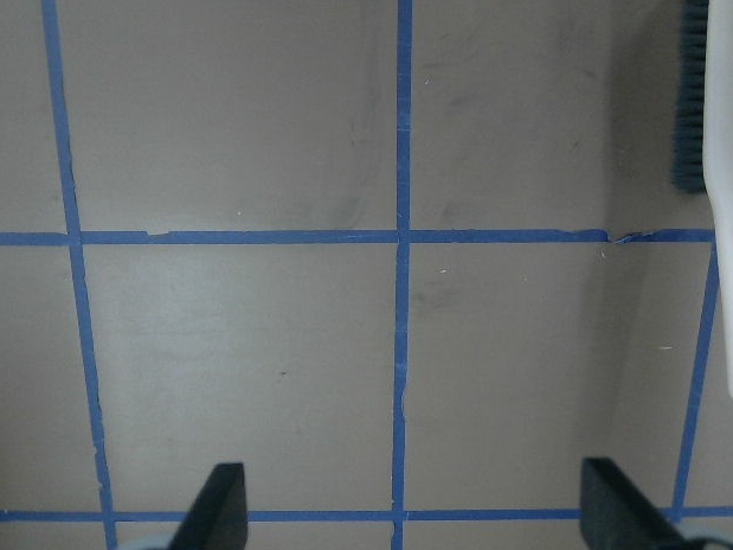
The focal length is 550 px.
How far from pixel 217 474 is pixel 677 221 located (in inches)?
15.43

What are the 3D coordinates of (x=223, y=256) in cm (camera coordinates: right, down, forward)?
(-10.8, -1.4, 41.5)

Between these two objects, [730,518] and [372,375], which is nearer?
[372,375]

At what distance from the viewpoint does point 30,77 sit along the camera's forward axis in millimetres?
384

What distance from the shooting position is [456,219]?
40.7 cm

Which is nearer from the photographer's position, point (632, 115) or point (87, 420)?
point (632, 115)

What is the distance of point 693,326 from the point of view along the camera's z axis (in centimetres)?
42.6

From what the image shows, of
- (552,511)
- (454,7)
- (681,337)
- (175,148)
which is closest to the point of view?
(454,7)

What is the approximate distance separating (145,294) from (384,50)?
0.254 m

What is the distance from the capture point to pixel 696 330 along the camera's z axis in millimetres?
427

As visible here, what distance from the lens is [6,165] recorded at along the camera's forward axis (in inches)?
15.73

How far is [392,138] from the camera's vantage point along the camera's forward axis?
39.3 centimetres

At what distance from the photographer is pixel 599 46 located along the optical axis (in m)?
0.377

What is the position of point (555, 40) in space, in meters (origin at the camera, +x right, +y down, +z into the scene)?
(0.132, -0.163, 0.377)

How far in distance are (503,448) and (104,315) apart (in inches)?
13.25

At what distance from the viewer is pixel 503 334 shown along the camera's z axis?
1.407 feet

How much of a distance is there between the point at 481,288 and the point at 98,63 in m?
0.319

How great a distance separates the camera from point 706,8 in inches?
14.52

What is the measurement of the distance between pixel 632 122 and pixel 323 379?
0.988 feet

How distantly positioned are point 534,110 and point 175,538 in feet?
1.187

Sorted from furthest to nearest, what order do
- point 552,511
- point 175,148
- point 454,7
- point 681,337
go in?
point 552,511 → point 681,337 → point 175,148 → point 454,7

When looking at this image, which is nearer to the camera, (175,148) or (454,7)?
(454,7)

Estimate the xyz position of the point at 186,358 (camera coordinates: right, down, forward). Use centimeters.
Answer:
(-14.2, 6.6, 43.5)
